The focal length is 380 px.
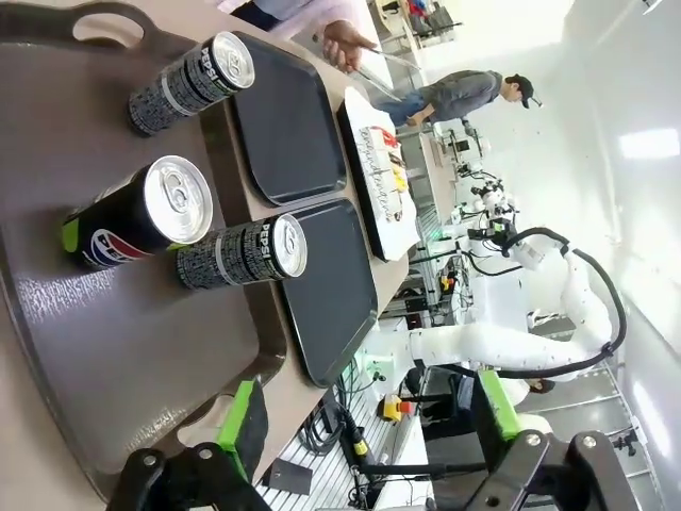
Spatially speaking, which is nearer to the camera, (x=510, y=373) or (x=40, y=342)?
(x=40, y=342)

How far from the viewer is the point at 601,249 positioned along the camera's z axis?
12.134 ft

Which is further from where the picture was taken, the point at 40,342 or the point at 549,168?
the point at 549,168

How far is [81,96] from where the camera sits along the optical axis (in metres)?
0.240

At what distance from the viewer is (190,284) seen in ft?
1.097

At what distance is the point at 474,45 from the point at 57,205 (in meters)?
4.520

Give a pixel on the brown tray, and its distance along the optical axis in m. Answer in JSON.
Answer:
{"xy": [128, 341], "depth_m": 0.274}

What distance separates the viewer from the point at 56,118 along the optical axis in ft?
0.720

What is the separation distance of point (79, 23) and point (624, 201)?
418.8cm

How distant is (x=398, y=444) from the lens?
4.111 feet

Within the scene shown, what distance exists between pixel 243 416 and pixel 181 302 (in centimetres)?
25.8

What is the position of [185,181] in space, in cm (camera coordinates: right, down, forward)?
(-9.5, -5.5, 20.7)

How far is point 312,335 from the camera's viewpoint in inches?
22.08

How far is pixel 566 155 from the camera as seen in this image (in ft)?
11.747

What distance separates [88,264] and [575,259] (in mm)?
1225

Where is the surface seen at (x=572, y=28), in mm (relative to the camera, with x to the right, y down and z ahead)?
(2438, -2678, 3042)

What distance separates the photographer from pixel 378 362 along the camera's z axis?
111.6 cm

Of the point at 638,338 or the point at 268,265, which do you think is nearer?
the point at 268,265
